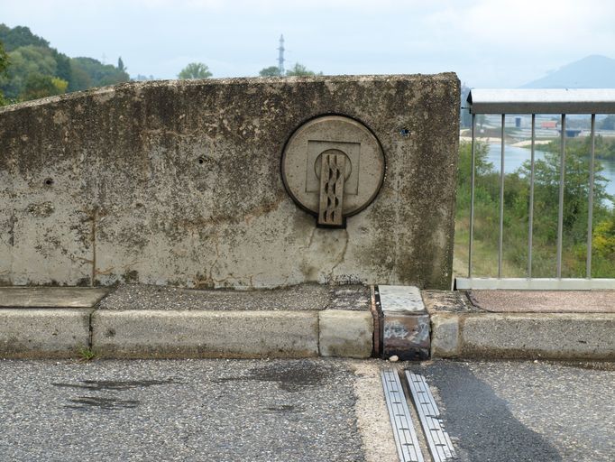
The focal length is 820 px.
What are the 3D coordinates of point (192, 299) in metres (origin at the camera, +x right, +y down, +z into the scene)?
(-0.66, 0.39, 4.75)

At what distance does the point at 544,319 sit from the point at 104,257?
2.56 m

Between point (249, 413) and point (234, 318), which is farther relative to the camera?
point (234, 318)

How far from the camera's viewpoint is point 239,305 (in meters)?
4.59

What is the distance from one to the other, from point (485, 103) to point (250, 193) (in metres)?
1.48

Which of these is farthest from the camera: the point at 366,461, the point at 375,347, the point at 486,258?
the point at 486,258

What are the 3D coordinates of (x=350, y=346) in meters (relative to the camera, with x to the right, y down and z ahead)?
(0.23, 0.61, 4.35)

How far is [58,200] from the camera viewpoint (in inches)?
192

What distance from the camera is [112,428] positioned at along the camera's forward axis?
11.1 feet

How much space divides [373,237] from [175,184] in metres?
1.21

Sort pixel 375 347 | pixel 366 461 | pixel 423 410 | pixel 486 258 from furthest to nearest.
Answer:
1. pixel 486 258
2. pixel 375 347
3. pixel 423 410
4. pixel 366 461

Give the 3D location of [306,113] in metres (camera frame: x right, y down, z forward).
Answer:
(-0.01, -0.68, 4.78)

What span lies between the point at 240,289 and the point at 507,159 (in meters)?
2.24

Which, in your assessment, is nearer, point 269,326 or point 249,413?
point 249,413

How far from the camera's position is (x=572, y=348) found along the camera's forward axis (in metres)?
4.28

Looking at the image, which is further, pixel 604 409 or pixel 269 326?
pixel 269 326

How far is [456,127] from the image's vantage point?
15.6 feet

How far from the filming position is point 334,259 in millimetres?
4910

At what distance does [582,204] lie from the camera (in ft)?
46.4

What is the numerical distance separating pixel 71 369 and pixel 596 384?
2.59 metres

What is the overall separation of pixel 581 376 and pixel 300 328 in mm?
1430

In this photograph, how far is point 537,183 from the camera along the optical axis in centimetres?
1541

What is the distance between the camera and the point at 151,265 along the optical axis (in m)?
4.96
